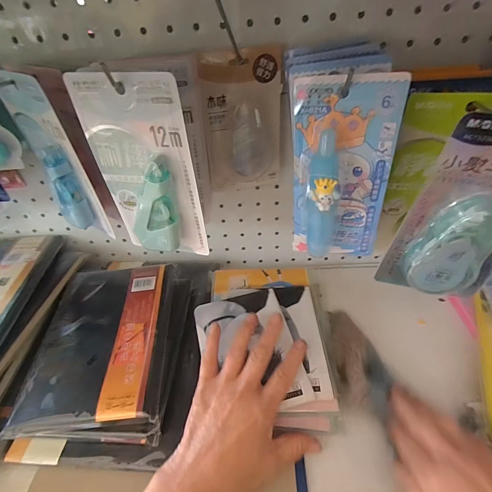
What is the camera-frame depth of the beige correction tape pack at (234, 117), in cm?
31.3
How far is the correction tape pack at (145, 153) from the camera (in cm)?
24.0
